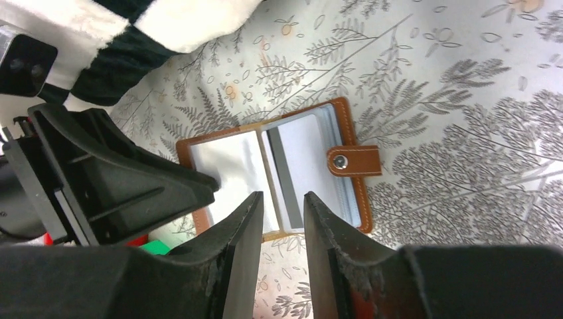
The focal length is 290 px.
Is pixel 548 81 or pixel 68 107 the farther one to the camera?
pixel 68 107

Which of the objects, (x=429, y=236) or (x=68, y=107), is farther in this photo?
(x=68, y=107)

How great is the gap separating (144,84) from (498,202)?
0.365 m

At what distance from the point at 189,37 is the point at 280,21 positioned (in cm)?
7.9

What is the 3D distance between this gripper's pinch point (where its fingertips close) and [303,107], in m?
0.108

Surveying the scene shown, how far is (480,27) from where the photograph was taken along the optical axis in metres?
0.166

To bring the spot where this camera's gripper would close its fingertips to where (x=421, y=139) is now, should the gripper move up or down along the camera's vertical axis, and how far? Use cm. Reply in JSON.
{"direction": "up", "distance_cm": 3.4}

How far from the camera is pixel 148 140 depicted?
0.357 m

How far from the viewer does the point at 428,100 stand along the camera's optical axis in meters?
0.186

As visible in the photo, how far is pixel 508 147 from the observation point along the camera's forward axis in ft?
0.550

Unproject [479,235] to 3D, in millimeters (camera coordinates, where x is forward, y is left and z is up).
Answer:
(182, -125, -47)

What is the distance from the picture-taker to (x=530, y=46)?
156 millimetres

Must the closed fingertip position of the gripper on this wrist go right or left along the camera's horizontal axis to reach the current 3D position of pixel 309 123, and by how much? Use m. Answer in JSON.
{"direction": "right", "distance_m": 0.021}

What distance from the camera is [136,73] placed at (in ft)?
0.810

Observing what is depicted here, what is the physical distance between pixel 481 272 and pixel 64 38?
0.872 feet

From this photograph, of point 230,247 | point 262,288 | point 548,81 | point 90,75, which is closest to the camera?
point 230,247

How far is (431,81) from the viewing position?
18.3 cm

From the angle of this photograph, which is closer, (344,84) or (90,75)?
(344,84)

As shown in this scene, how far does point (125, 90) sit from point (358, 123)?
21.8cm

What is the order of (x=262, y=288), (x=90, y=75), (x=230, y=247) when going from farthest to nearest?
(x=262, y=288) > (x=90, y=75) > (x=230, y=247)

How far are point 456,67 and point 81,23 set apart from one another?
0.798 ft

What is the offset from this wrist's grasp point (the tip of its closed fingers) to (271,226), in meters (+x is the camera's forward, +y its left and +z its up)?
(0.114, 0.011, -0.040)

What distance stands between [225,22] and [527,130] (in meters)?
0.191

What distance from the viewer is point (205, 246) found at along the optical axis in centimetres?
7.7

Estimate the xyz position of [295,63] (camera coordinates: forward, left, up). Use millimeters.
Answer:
(233, -9, 81)

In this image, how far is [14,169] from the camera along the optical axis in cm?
17.4

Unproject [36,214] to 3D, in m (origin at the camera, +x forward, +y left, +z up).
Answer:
(0.190, 0.166, -0.035)
